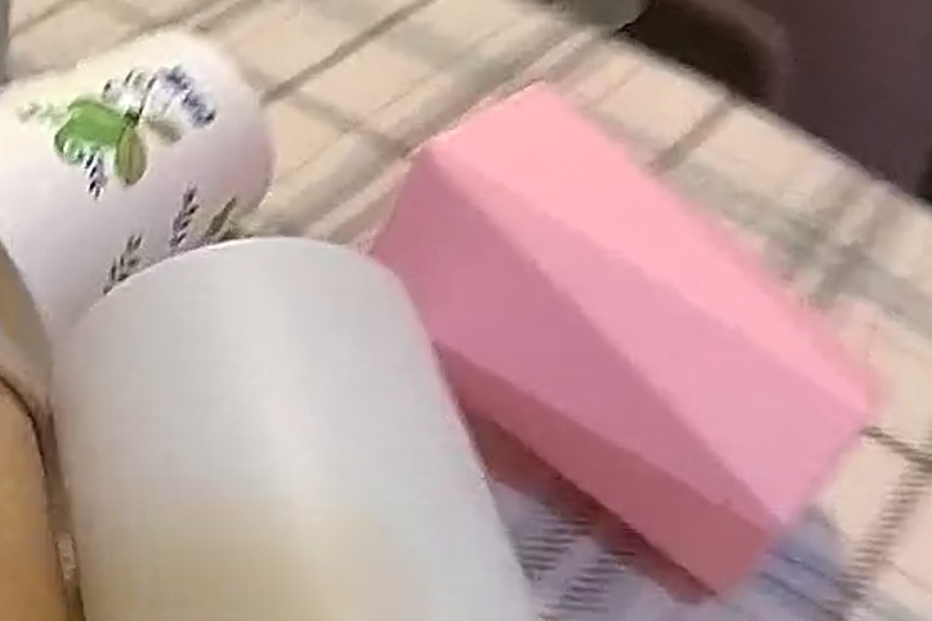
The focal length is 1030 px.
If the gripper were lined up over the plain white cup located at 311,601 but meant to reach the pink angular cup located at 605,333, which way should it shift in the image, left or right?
Right.
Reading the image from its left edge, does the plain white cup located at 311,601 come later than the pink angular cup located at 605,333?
No.
